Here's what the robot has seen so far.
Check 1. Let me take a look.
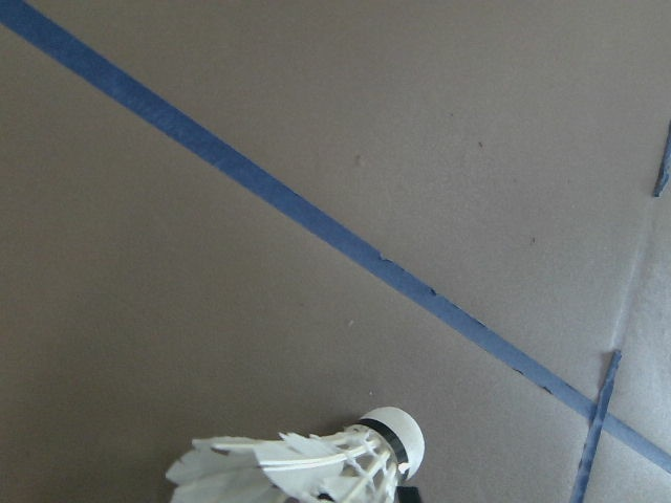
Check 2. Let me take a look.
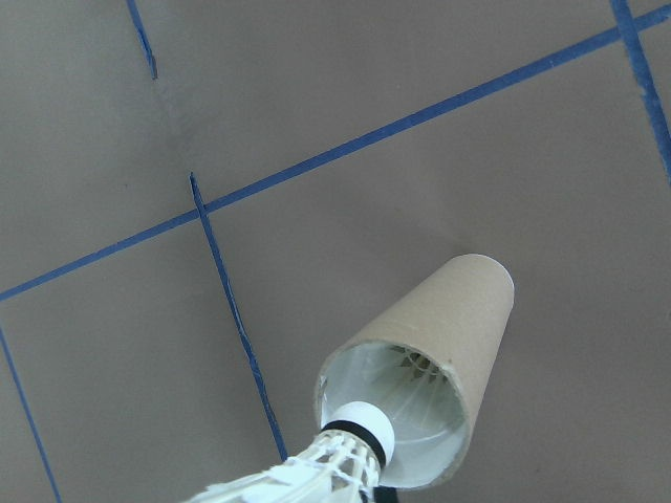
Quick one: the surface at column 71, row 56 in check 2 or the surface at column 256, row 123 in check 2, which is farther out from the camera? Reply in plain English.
The surface at column 71, row 56 in check 2, by depth.
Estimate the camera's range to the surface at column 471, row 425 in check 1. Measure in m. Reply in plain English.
That's 0.245 metres.
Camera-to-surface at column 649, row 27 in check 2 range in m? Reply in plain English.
Estimated at 0.325 metres.
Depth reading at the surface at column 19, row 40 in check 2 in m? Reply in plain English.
Estimated at 0.566 metres.
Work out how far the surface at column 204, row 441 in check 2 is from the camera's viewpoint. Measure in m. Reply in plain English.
It's 0.547 metres away.
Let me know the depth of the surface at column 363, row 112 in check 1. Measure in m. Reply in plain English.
Around 0.226 metres.
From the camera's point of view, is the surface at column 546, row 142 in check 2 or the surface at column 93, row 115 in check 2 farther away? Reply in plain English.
The surface at column 93, row 115 in check 2, I'd say.
